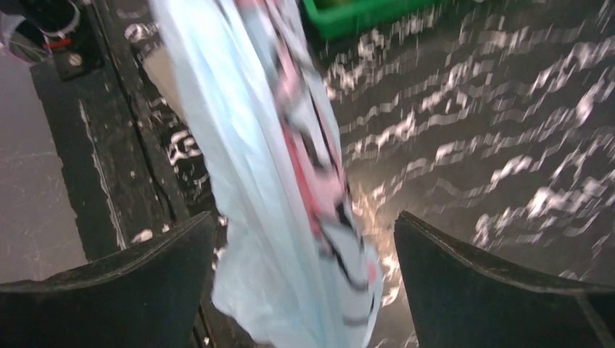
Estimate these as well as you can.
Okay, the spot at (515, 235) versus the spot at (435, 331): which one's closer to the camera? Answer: spot at (435, 331)
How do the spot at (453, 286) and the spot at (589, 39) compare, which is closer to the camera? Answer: spot at (453, 286)
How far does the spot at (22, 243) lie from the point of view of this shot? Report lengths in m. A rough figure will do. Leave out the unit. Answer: 0.43
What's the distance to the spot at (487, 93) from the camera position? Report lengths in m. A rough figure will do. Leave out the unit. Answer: 0.42
